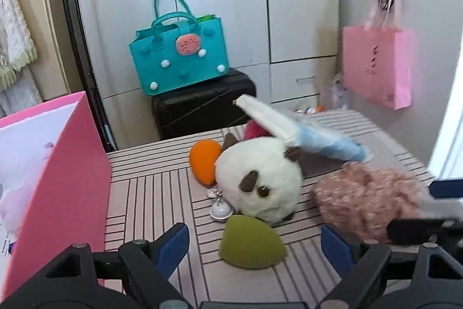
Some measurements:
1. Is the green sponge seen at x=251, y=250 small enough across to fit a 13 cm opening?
yes
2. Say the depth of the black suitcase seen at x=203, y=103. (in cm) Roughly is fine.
about 86 cm
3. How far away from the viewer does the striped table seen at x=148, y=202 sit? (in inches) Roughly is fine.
about 11 in
